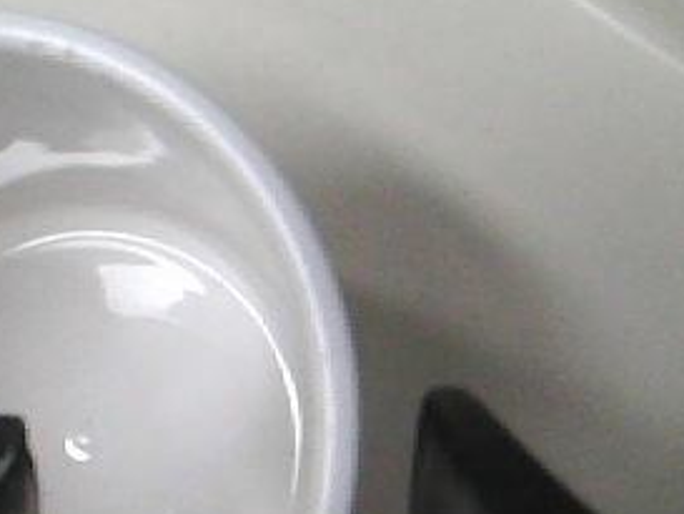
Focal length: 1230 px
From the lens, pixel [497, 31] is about 23 cm away.
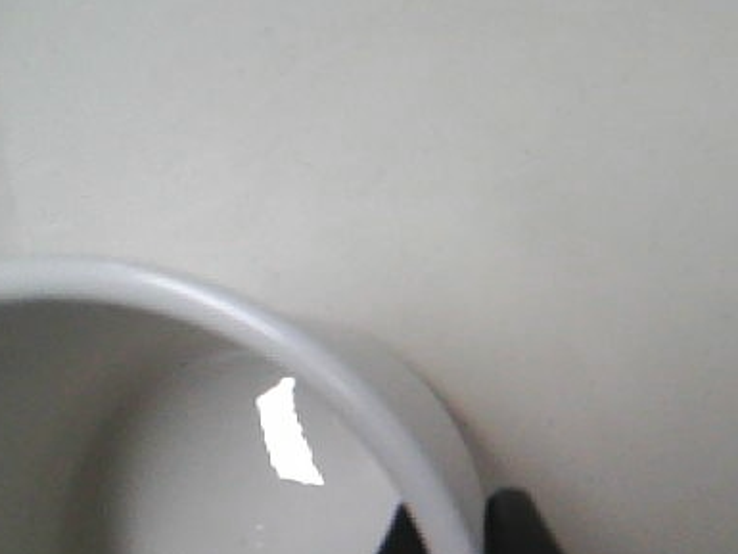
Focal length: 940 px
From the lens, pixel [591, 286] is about 19 cm away.
